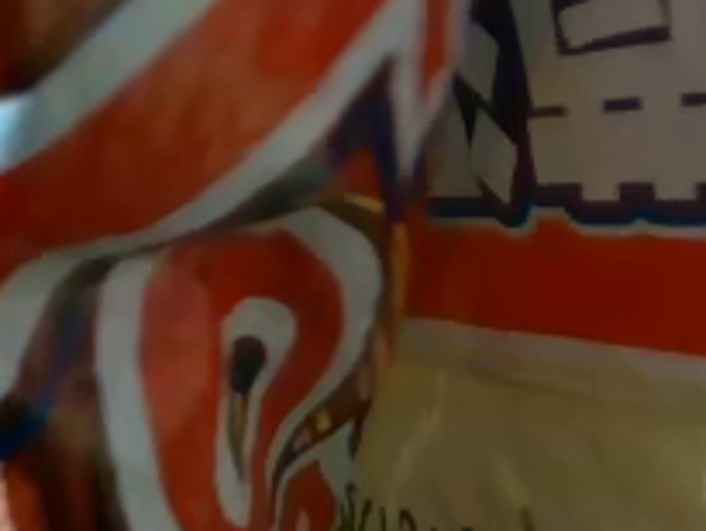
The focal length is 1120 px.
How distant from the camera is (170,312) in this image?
5.1 centimetres

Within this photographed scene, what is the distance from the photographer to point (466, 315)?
0.079 m

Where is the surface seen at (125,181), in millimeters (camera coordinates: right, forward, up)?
(-9, 45, 3)

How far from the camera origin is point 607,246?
0.222 ft

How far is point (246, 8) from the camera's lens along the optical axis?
0.045 metres

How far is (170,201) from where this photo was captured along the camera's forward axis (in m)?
0.047

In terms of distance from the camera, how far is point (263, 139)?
49 mm

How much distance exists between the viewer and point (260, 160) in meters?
0.050

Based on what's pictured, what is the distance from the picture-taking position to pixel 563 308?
7.2cm

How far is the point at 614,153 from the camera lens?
0.065 m

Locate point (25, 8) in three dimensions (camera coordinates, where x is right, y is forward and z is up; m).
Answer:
(-0.012, 0.039, 0.009)

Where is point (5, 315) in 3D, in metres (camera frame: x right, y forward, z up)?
(-0.014, 0.045, -0.002)
